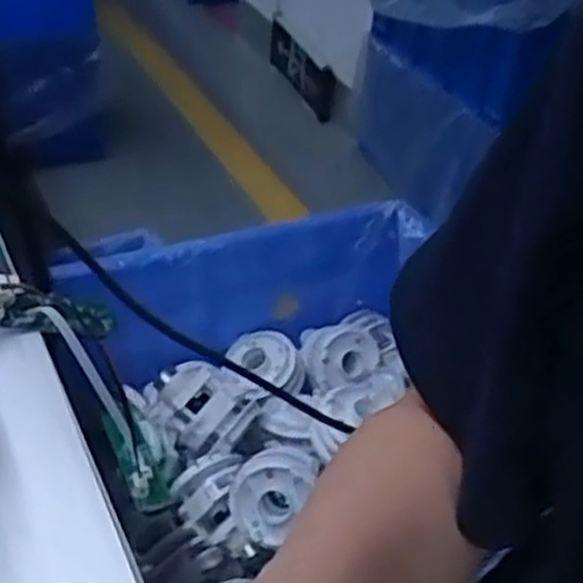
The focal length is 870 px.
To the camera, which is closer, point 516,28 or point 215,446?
point 215,446

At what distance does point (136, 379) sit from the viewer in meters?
0.790

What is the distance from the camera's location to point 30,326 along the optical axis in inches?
14.93

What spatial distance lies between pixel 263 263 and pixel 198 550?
27.5 cm

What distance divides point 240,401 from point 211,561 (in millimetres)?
132

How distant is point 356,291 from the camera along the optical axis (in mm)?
858

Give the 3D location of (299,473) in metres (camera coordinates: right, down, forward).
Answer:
(0.006, 0.136, 0.642)

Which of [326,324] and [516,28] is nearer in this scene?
[326,324]

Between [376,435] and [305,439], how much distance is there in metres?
0.396

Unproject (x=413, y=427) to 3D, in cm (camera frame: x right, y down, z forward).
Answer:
(4.5, 5.1, 32.1)

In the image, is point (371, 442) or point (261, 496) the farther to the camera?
point (261, 496)

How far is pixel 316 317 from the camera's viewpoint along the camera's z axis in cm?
84.8

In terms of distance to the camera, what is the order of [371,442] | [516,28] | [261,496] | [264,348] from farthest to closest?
1. [516,28]
2. [264,348]
3. [261,496]
4. [371,442]

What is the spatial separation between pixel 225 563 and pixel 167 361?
0.675 feet

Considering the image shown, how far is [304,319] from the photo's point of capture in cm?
84.3

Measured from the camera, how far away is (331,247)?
0.833m

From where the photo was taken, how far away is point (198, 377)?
0.718 metres

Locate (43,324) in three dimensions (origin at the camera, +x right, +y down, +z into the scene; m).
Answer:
(-0.108, 0.015, 0.383)

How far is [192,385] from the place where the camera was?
0.717 metres

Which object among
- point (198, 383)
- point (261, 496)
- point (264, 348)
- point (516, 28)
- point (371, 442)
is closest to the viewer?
point (371, 442)

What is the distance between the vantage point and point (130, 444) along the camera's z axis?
16.53 inches

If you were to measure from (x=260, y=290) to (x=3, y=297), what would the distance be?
451 mm

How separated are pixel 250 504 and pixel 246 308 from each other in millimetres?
221
